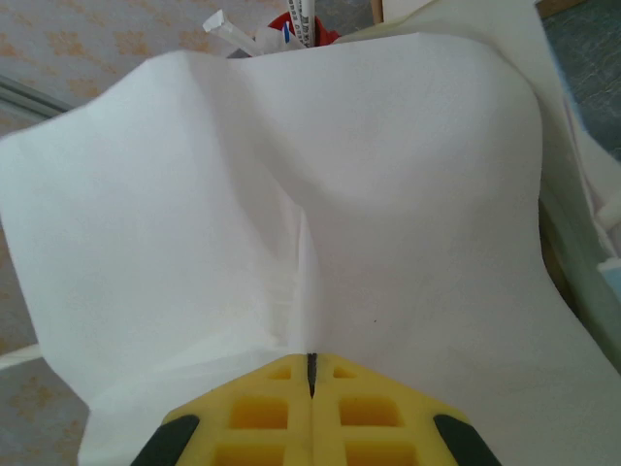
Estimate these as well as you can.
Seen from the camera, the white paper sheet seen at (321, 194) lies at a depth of 13 cm.
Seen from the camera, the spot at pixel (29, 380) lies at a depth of 54 cm.
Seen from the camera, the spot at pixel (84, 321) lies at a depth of 13 cm.
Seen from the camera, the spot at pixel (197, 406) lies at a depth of 7 cm.
